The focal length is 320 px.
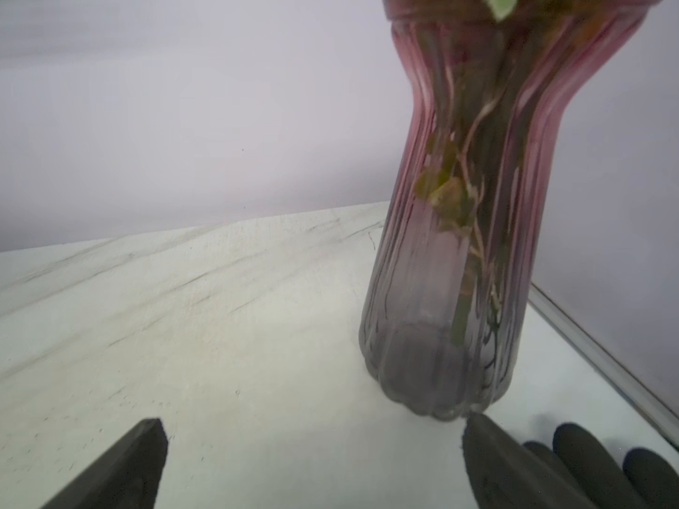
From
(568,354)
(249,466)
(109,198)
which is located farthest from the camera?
(109,198)

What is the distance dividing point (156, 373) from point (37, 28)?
0.361m

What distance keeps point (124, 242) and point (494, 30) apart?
43.2cm

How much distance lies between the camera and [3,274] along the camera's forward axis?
1.083 feet

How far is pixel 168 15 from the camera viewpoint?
328mm

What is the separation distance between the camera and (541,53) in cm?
10.4

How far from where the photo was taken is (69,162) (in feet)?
1.207

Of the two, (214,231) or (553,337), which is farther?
(214,231)

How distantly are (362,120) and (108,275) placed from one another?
36.2cm

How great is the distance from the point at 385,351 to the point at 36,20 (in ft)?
1.500

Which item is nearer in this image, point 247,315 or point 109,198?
point 247,315

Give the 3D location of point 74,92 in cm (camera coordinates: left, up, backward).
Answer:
(30.6, 17.4, -33.7)

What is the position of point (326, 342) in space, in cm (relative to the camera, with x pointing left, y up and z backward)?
(1.2, -6.8, -26.5)

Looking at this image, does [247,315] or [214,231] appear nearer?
[247,315]

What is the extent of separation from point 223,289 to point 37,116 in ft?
0.979

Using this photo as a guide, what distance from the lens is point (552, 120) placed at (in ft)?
0.415

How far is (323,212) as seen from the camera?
17.79 inches

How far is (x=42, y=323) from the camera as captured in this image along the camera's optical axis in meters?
0.273

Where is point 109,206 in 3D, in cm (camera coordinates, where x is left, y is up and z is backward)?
(31.4, 6.1, -40.4)

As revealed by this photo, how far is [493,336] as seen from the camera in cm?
17.6

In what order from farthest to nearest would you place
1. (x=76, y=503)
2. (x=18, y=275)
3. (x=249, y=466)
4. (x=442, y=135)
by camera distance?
(x=18, y=275), (x=249, y=466), (x=442, y=135), (x=76, y=503)

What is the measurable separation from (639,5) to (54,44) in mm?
471

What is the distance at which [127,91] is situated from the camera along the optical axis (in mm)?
350
